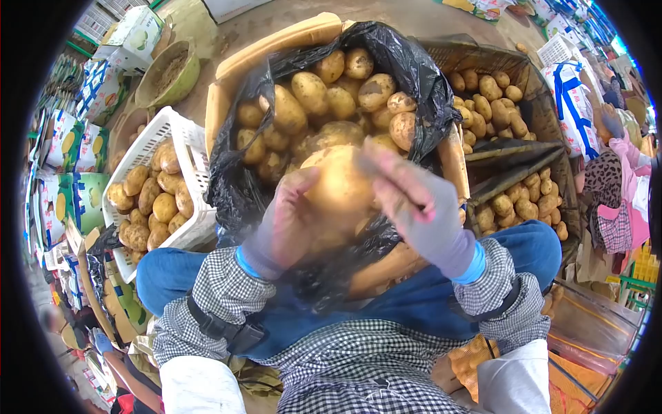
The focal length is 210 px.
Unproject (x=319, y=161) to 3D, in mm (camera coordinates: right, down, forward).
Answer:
(-25, -46, 213)

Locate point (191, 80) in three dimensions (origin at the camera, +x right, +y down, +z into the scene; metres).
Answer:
(-0.689, -0.570, 0.645)

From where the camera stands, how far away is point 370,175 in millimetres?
198

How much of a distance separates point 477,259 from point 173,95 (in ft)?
3.637

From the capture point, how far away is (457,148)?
313 mm

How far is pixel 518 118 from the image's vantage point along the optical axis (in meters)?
0.525

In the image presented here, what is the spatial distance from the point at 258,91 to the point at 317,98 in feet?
0.383

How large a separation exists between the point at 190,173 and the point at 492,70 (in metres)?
1.153

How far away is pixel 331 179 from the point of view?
20.8 cm

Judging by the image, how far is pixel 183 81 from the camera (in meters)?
0.584

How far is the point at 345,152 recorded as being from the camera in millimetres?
205

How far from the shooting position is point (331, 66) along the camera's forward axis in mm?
356

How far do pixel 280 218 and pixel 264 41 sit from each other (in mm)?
383

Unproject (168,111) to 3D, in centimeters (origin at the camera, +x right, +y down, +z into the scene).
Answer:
(-48.7, -26.4, 39.1)

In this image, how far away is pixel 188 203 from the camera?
47.7 cm

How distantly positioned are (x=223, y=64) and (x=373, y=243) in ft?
1.568

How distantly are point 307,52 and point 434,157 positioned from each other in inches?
13.31

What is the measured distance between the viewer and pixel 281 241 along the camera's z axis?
0.692ft
